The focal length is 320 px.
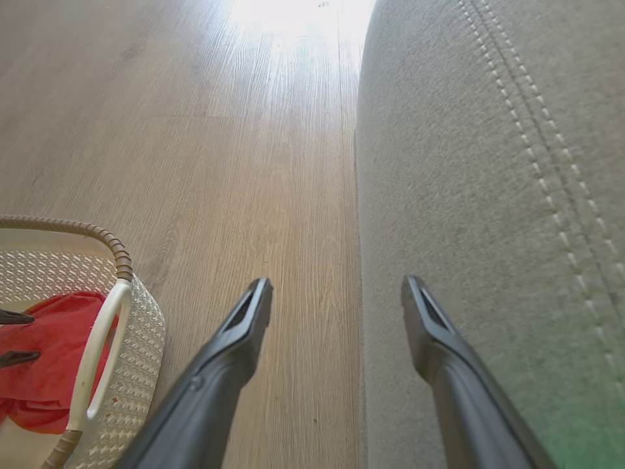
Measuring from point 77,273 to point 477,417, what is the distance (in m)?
0.38

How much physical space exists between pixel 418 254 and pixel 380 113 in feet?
0.45

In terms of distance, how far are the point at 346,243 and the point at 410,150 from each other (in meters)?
0.29

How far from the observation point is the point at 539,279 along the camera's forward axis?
0.09 m

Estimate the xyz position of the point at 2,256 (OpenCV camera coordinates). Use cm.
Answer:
(-29.3, 2.1, 31.2)

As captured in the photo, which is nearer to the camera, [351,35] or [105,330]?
[105,330]

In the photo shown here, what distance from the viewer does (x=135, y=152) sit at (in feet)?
1.85

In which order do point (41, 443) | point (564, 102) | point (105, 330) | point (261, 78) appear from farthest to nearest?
point (261, 78), point (41, 443), point (105, 330), point (564, 102)

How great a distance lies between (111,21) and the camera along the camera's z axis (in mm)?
808

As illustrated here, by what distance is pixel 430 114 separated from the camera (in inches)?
6.32

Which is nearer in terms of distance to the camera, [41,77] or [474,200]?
[474,200]

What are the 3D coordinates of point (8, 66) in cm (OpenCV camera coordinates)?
(-67.3, -37.1, 71.6)

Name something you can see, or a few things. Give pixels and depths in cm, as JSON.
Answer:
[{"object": "seat", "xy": [535, 195], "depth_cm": 9.5}, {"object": "clothing", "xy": [14, 391], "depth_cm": 32.5}, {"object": "basket", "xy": [140, 325], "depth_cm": 32.2}]

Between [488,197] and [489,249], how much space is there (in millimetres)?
19

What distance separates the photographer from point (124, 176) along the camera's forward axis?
1.753 feet

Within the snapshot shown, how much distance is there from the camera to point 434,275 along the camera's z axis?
13.7 centimetres

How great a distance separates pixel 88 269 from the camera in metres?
0.32

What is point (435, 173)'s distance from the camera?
0.485 ft
